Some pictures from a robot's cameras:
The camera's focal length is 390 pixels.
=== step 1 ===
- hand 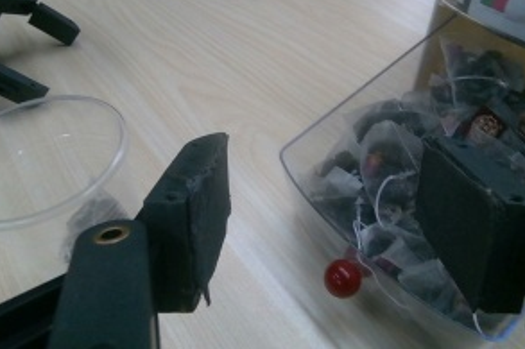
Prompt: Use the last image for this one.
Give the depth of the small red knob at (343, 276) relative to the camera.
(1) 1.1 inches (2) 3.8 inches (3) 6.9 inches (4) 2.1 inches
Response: 3

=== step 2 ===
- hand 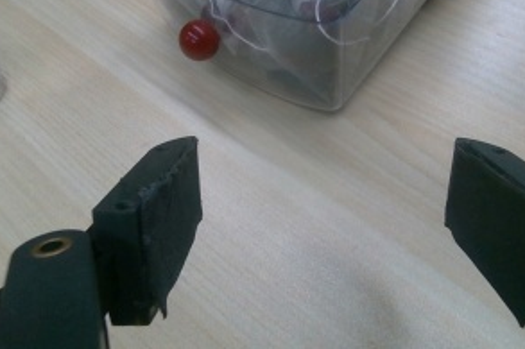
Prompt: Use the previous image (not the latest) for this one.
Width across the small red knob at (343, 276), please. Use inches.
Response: 0.7 inches

